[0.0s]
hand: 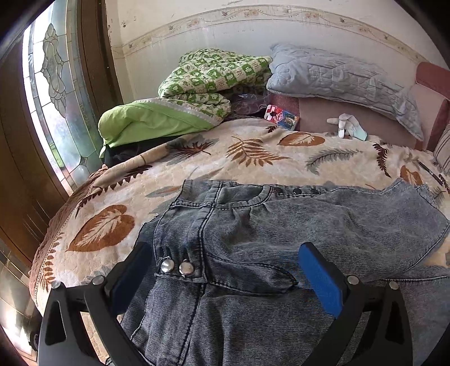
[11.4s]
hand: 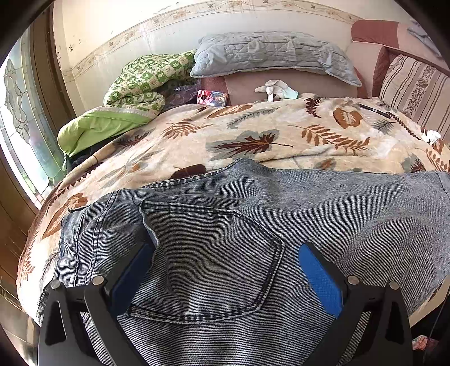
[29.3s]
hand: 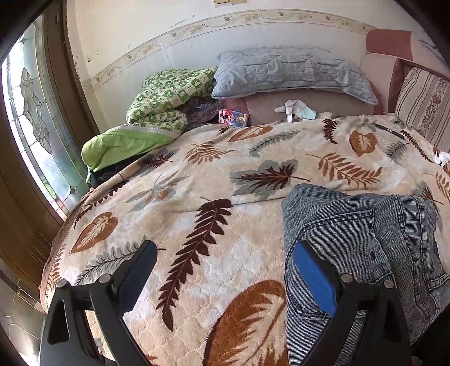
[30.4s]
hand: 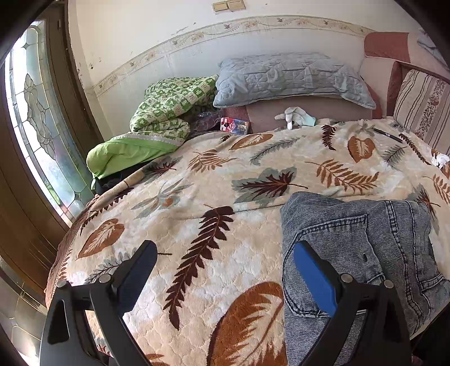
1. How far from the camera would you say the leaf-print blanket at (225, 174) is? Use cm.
42.7
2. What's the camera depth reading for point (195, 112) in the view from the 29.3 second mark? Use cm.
67.1
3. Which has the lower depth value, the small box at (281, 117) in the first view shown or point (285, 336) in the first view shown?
point (285, 336) in the first view shown
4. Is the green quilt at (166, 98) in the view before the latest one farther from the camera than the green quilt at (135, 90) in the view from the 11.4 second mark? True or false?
True.
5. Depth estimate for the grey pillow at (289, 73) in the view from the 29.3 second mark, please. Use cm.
46.1
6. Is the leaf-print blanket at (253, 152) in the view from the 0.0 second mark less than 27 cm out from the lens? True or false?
False.
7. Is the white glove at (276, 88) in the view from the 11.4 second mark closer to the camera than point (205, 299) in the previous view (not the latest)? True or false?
False.
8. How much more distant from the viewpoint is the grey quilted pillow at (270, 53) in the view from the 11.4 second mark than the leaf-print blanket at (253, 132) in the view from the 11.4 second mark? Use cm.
8.0
